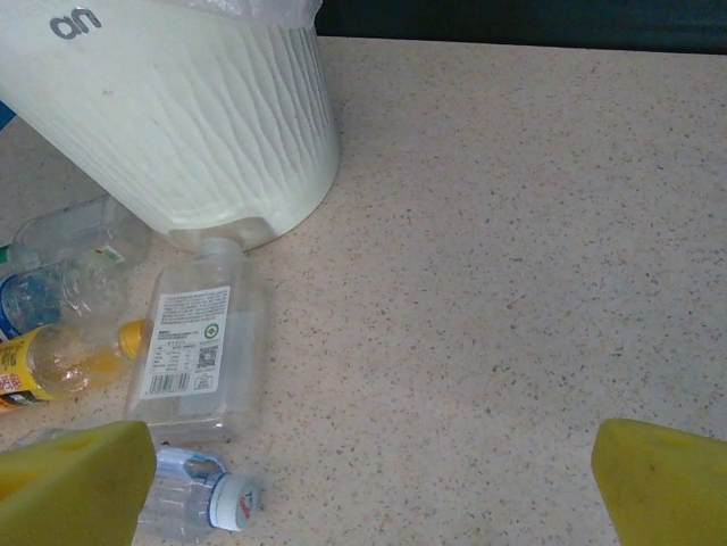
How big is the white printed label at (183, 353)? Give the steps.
Real size ≈ 8.1 cm
Endpoints: (178, 395), (191, 292)
Apparent size = √((191 - 178)² + (395 - 292)²) = 104 px
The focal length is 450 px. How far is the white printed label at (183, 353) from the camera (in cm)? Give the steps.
Distance = focal length · real size / apparent size = 450 · 8.1 / 104 = 35.0 cm
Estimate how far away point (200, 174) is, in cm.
32.9
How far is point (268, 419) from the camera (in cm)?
34.0
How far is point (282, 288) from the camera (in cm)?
39.7
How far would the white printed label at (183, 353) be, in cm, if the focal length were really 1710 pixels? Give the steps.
Distance = focal length · real size / apparent size = 1710 · 8.1 / 104 = 133.2 cm
